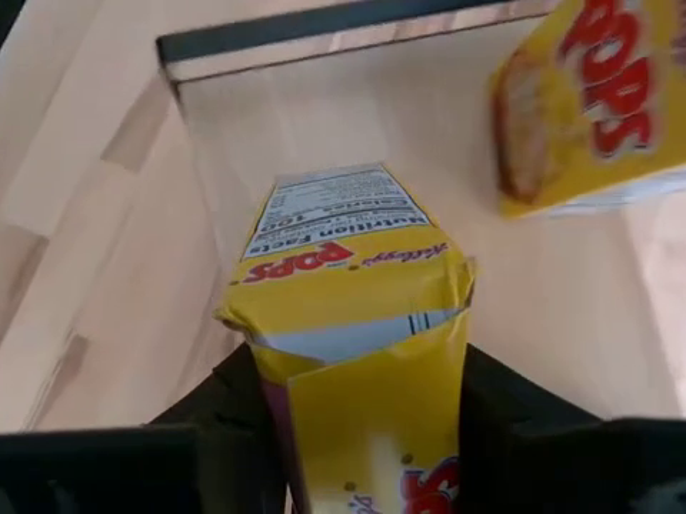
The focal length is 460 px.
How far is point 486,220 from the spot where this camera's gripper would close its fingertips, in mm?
135

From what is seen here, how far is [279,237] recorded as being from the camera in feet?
0.293

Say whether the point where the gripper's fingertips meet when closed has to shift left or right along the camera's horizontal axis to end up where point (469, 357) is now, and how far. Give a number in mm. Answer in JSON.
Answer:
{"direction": "right", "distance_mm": 19}

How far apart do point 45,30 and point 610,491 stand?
43.5cm

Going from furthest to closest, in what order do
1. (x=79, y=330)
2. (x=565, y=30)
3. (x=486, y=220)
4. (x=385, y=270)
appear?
(x=79, y=330)
(x=486, y=220)
(x=565, y=30)
(x=385, y=270)

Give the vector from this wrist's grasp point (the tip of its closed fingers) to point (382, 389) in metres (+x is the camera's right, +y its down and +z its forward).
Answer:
(0.002, 0.000, -0.044)

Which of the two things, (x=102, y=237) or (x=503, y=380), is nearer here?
(x=503, y=380)

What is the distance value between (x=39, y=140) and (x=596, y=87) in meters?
0.357

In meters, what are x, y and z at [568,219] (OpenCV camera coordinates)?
(0.108, -0.018, 0.230)

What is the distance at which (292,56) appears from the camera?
0.215 meters

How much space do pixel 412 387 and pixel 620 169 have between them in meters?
0.123

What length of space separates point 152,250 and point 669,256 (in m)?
0.424

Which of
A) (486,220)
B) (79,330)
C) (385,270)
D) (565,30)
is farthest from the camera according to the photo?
(79,330)

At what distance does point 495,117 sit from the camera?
0.227 m

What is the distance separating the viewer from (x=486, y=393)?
0.228ft

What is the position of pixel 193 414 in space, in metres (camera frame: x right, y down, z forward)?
(-0.020, 0.021, 0.061)

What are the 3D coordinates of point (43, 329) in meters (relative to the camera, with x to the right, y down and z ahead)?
(-0.217, 0.052, 0.319)

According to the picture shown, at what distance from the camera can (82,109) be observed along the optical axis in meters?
0.337

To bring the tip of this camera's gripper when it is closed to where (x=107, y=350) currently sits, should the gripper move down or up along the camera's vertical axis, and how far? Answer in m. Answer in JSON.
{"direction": "down", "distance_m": 0.050}

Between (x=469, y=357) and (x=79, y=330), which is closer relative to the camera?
(x=469, y=357)

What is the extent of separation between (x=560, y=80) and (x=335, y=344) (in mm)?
156

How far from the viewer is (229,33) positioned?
7.11 inches

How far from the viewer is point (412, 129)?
222 mm

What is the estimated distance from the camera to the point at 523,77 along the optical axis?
19.8 centimetres

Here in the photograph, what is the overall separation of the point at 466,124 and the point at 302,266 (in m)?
0.176

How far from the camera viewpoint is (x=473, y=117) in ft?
0.743
